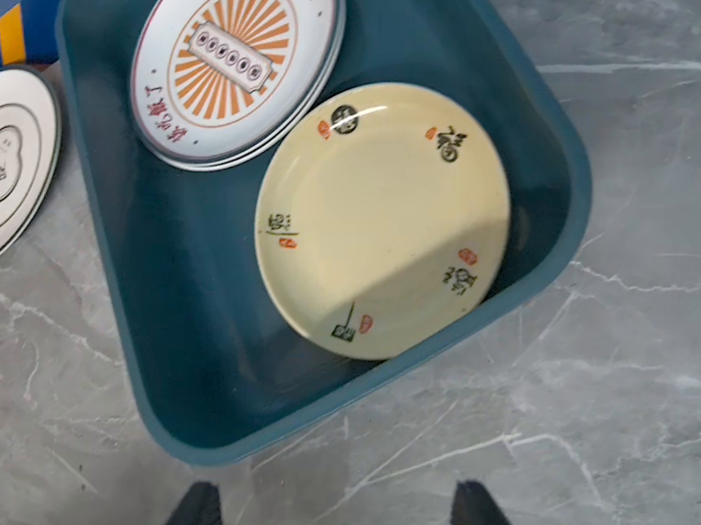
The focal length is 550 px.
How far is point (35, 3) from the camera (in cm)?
47.6
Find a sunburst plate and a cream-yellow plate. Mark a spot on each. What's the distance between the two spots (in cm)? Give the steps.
Sunburst plate: at (237, 46), depth: about 40.1 cm
Cream-yellow plate: at (383, 223), depth: about 32.9 cm
Difference in the image plane: about 15.4 cm
Depth difference = 40.1 - 32.9 = 7.2 cm
Distance = sqrt(difference in the image plane^2 + depth difference^2) = sqrt(15.4^2 + 7.2^2) = 17.0 cm
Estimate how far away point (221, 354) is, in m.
0.343
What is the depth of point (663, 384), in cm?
25.9
